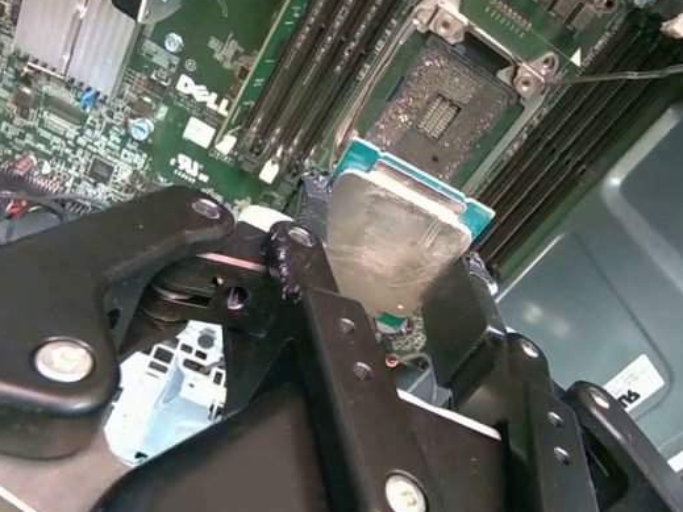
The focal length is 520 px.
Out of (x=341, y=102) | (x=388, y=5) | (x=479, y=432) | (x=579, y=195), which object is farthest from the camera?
(x=579, y=195)

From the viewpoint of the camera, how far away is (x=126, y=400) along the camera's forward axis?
11.22 inches

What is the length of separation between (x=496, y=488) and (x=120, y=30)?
23.0cm

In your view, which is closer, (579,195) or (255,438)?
(255,438)

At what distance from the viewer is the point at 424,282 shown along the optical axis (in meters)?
0.15

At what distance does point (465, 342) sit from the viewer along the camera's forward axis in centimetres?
12.8

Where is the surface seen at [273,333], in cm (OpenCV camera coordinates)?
(-1.3, 1.4, 9.7)

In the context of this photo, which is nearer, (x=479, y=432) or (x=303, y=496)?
(x=303, y=496)

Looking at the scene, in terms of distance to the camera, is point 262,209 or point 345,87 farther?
point 345,87

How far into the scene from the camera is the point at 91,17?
22.4 cm

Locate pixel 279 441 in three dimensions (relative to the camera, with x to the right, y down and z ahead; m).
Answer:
(-0.008, 0.024, 0.068)

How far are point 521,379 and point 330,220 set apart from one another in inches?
2.61

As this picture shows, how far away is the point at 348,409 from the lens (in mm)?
69

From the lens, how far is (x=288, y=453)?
67 millimetres

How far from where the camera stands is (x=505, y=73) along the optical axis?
0.24 metres

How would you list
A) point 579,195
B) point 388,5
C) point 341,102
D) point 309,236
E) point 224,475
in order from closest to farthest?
point 224,475, point 309,236, point 388,5, point 341,102, point 579,195

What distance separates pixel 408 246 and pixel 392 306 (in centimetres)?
2.2

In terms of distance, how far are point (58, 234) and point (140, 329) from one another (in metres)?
0.03

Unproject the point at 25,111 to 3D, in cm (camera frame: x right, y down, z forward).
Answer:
(-15.3, -7.0, 25.5)

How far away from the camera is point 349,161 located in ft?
0.45

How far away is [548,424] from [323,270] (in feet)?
0.16

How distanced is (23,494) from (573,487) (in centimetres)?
7.3

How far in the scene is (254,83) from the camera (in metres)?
0.22
